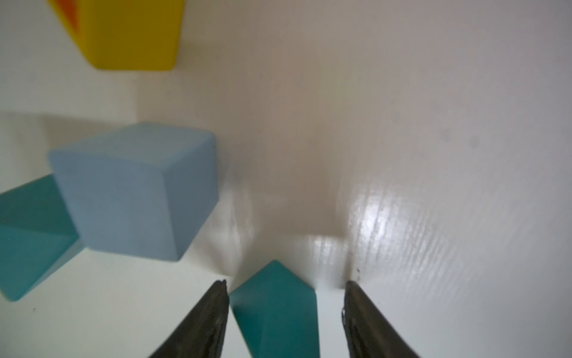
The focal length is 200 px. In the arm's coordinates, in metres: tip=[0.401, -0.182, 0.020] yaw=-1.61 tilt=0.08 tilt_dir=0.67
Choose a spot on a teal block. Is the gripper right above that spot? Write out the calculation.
Teal block: at (263, 306)
Going straight down, the gripper lands at: (286, 280)
Error right in the image ≈ -0.007 m
Error up in the image ≈ 0.012 m, after correcting for the viewing angle (in raw pixels, the point is below the landing spot)
Image right, in the arm's axes = (cos(yaw), sin(yaw)) = (cos(-1.61), sin(-1.61)) = (-0.039, -0.999)
Image up, in the arm's axes = (-sin(yaw), cos(yaw)) = (0.999, -0.039)
Move = error right × image right + error up × image up = -0.007 × (-0.039, -0.999) + 0.012 × (0.999, -0.039) = (0.012, 0.007) m
New position = tip + move = (0.401, -0.182) + (0.012, 0.007) = (0.413, -0.175) m
Distance to move = √(0.012² + 0.007²) = 0.014 m
Lined up (within 0.02 m)? 0.014 < 0.02, so yes
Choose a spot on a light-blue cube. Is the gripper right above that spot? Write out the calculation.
Light-blue cube: at (135, 177)
Going straight down, the gripper lands at: (286, 280)
Error right in the image ≈ -0.035 m
Error up in the image ≈ 0.066 m
Image right, in the arm's axes = (cos(yaw), sin(yaw)) = (cos(-1.61), sin(-1.61)) = (-0.039, -0.999)
Image up, in the arm's axes = (-sin(yaw), cos(yaw)) = (0.999, -0.039)
Move = error right × image right + error up × image up = -0.035 × (-0.039, -0.999) + 0.066 × (0.999, -0.039) = (0.067, 0.032) m
New position = tip + move = (0.401, -0.182) + (0.067, 0.032) = (0.468, -0.150) m
Distance to move = √(0.067² + 0.032²) = 0.074 m
Lined up (within 0.02 m)? 0.074 ≥ 0.02, so no
